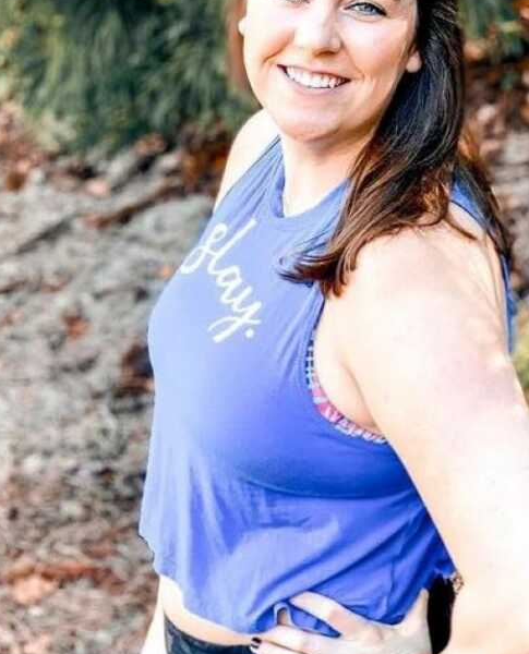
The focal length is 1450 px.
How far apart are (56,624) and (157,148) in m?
2.53

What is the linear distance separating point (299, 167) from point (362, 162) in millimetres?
124

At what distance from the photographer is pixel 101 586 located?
3.47 m

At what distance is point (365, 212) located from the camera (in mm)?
1441

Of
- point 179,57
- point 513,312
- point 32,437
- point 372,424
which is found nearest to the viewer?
point 372,424

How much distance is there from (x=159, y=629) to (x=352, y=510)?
570mm

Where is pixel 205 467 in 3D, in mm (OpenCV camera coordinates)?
(-62, 147, 1523)

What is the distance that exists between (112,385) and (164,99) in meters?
1.23

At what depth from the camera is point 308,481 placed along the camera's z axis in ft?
4.82

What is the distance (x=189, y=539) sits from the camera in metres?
1.60

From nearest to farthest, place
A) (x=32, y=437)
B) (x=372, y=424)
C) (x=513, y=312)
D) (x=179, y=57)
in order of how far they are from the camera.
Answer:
(x=372, y=424), (x=513, y=312), (x=32, y=437), (x=179, y=57)

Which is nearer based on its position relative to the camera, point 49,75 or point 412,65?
point 412,65

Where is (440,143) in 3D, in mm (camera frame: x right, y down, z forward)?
(191, -200, 1578)

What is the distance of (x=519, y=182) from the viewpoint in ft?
15.4

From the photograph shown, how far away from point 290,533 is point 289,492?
0.05 m

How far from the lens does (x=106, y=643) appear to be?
3.28 metres

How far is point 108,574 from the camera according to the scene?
11.5 feet

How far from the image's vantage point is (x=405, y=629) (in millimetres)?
1566

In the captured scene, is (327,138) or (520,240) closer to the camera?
(327,138)

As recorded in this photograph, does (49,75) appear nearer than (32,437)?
No

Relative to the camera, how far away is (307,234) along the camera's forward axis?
153cm

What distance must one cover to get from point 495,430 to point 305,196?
424 millimetres

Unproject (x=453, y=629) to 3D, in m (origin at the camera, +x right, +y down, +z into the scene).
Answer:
(0.19, 0.30, 1.42)
